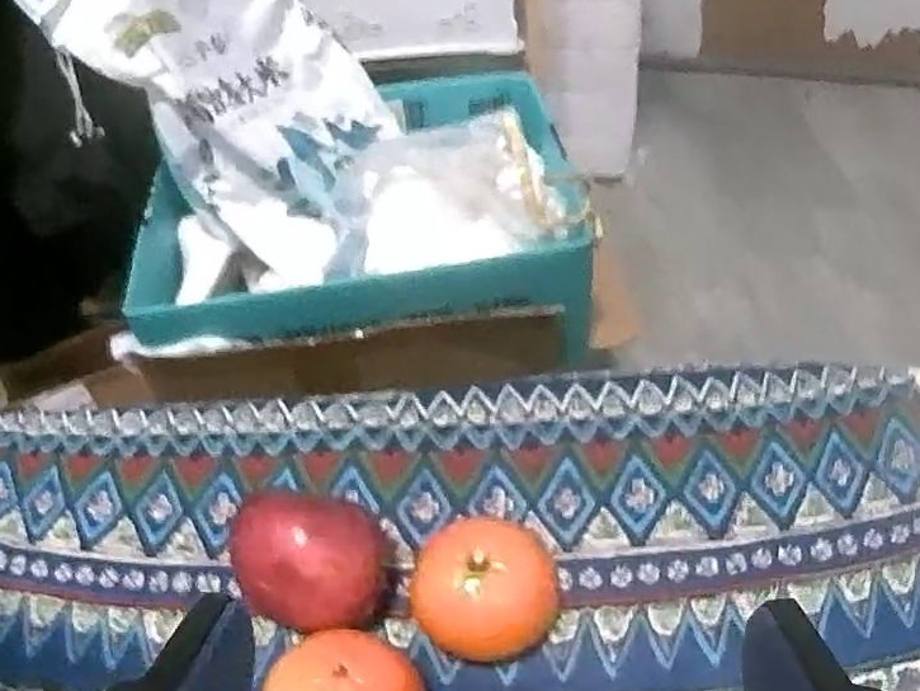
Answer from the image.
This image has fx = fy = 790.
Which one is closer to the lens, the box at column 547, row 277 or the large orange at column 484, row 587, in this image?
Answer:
The large orange
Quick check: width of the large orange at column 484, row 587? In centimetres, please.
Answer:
6.2 centimetres
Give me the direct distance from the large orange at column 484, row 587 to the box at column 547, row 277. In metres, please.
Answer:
0.299 metres
